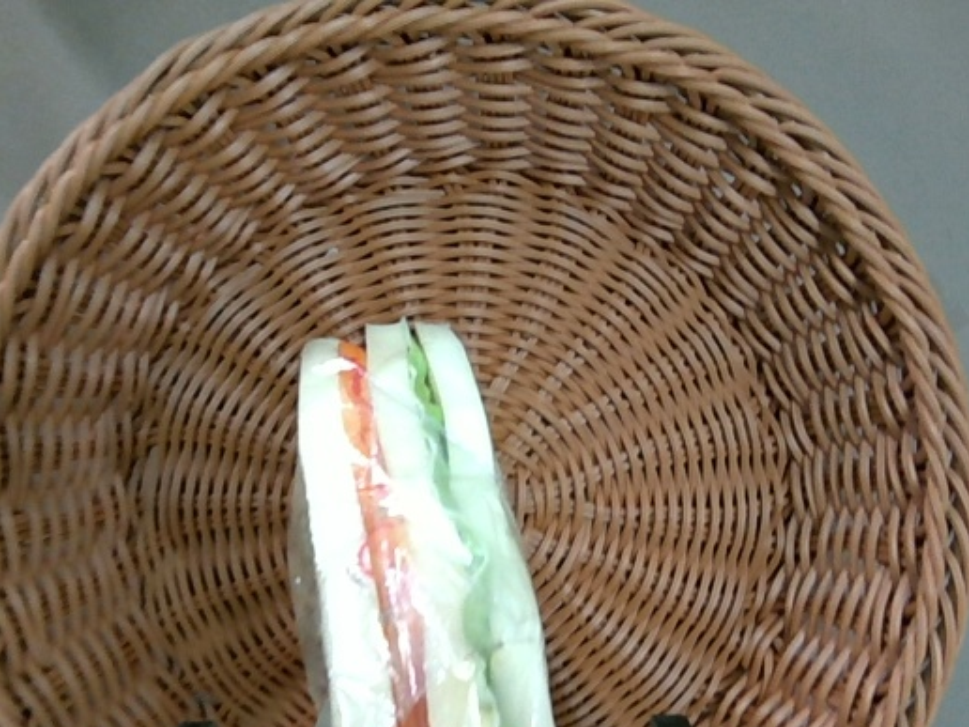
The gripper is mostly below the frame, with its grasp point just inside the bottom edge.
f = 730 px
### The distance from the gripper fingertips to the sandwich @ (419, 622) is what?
1.9 cm

